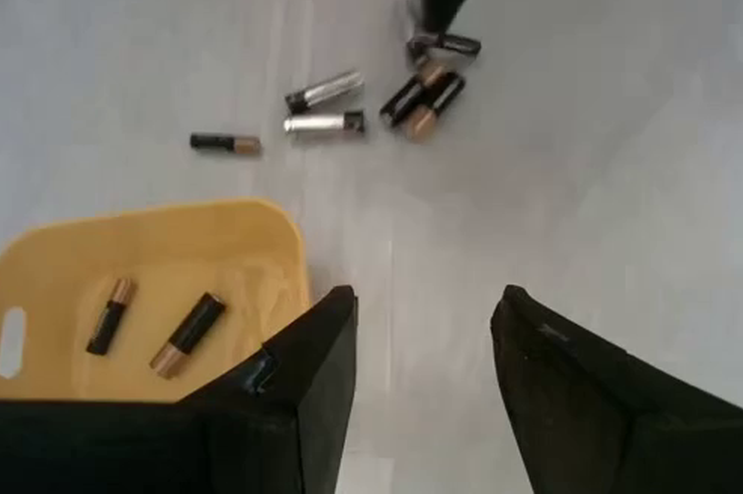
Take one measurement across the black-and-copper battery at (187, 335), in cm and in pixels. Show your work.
Physical size ≈ 5.0 cm
Endpoints: (159, 374), (216, 297)
Size in pixels = √((216 − 159)² + (374 − 297)²) = 96 px
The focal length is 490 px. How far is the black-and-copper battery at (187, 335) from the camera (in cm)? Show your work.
Distance = focal length × physical size / size in pixels = 490 × 5.0 / 96 = 25.5 cm
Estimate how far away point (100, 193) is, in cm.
30.7
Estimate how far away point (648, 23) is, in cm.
30.7
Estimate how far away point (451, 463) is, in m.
0.238
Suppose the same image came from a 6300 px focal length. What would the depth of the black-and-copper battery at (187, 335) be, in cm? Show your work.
Distance = focal length × physical size / size in pixels = 6300 × 5.0 / 96 = 328.1 cm
